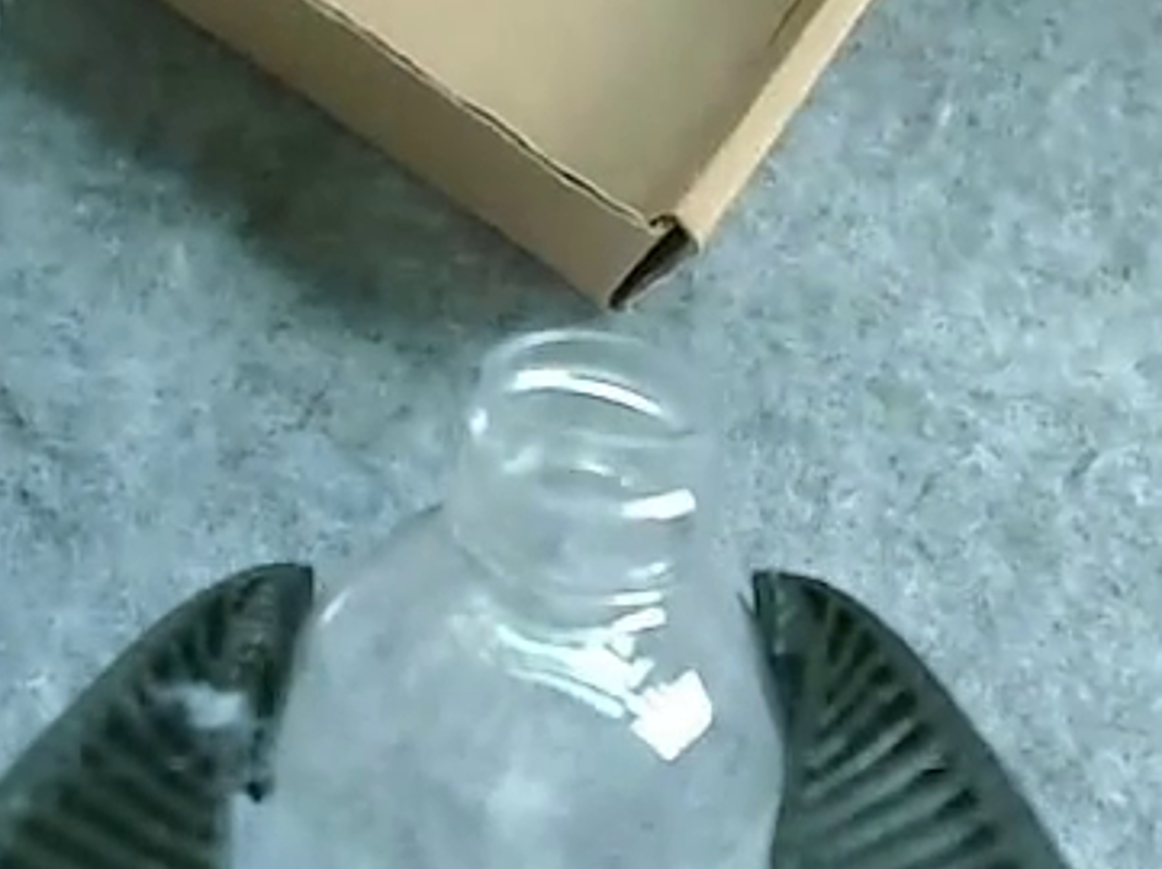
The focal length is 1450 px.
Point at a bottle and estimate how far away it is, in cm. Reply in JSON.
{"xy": [513, 828], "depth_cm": 10.8}
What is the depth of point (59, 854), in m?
0.09
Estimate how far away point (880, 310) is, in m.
0.25
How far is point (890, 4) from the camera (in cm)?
26.3
